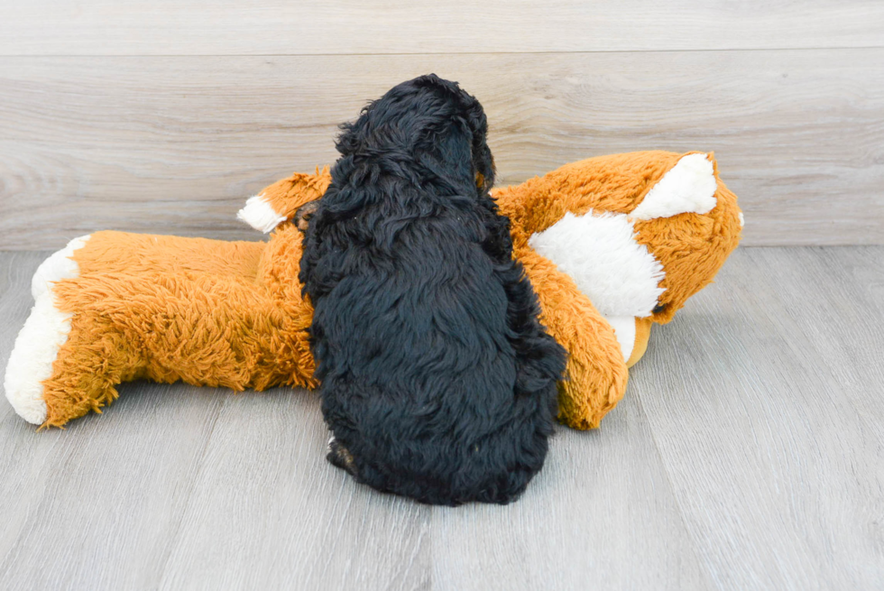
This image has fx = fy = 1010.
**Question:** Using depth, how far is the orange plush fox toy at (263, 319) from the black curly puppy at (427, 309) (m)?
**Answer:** 0.149 m.

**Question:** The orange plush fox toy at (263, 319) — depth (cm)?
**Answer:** 73.5 cm.

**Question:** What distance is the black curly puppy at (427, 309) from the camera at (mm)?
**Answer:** 648 mm.

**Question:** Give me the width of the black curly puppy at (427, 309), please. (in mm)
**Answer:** 146 mm.

